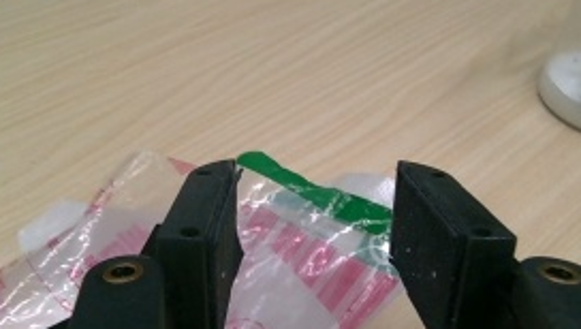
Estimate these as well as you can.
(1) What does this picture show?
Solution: It shows a black two-fingered gripper over a shiny plastic wrapper with pink and green markings on a light wood-grain surface.
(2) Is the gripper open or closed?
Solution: The gripper is open.
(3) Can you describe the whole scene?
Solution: A light wood-grain surface fills the view, with a crinkled clear plastic wrapper printed in pink and green lying on it. Two black gripper fingers reach in from the bottom, on either side of part of the wrapper. Part of a round whitish object is visible at the right edge.
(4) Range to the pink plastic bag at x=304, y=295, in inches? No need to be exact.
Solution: Around 6 inches.
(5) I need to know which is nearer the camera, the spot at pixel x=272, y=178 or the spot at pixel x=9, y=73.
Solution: Looks like the spot at pixel x=272, y=178.
